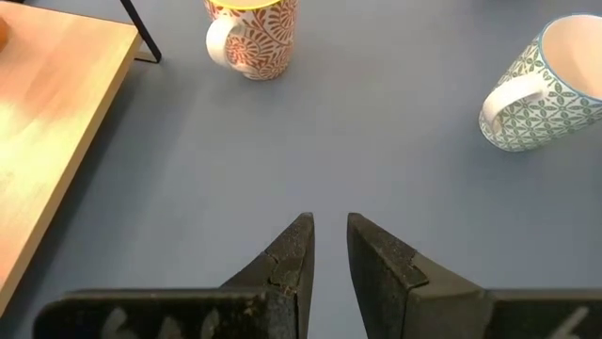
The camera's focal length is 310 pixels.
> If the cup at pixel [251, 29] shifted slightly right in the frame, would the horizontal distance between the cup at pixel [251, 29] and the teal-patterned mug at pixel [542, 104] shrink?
yes
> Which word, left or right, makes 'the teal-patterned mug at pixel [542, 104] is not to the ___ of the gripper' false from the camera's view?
right
